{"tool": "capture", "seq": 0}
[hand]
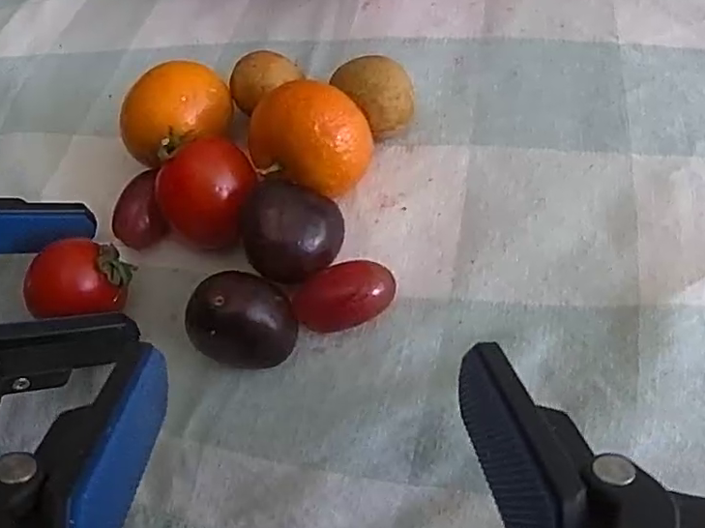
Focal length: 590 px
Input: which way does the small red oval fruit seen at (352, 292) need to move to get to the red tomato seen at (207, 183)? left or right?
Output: Left.
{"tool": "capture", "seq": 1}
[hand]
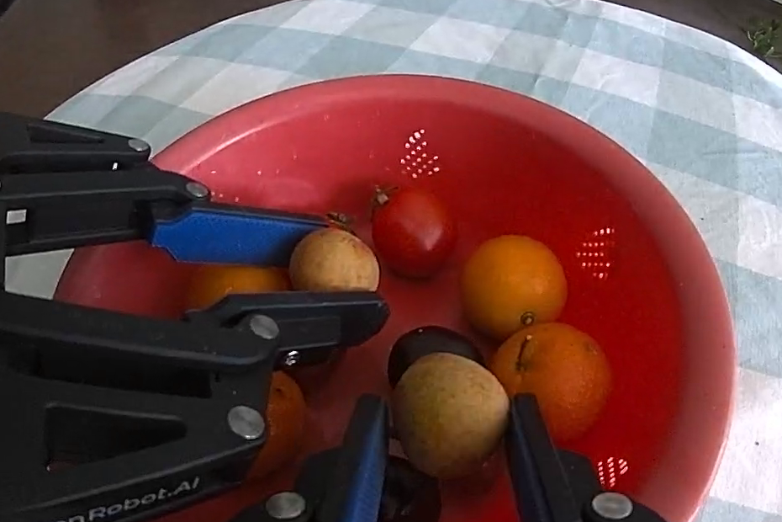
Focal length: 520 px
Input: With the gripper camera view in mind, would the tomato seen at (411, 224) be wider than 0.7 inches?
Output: Yes.
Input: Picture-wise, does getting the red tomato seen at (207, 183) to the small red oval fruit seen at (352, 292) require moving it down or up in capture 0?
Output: Down.
